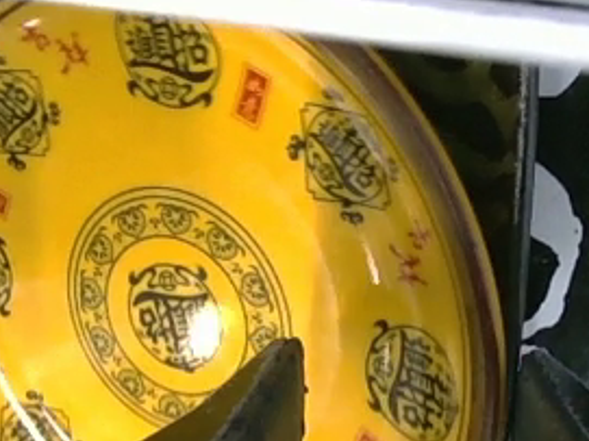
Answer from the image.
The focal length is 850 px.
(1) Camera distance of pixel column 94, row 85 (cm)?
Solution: 17.3 cm.
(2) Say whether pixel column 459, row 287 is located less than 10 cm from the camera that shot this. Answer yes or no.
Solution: No.
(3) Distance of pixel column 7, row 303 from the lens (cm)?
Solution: 20.0 cm.
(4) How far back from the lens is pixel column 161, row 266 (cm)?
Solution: 18.0 cm.
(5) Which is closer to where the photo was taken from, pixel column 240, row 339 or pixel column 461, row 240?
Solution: Pixel column 461, row 240.
